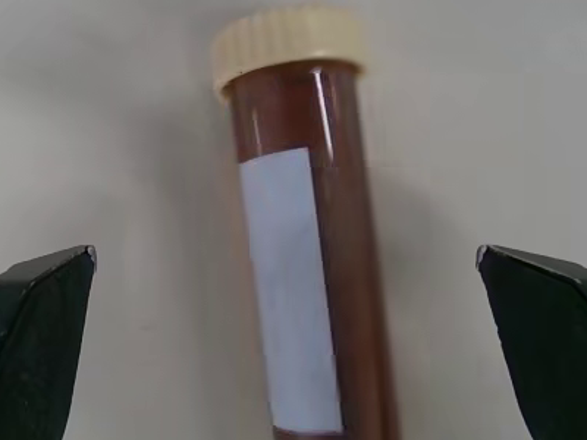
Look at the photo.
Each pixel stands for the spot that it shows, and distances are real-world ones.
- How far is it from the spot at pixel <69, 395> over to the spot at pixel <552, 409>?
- 2.8 inches
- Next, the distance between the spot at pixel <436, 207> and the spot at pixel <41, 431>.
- 3.9 inches
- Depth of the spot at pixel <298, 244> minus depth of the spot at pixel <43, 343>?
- 1.7 inches
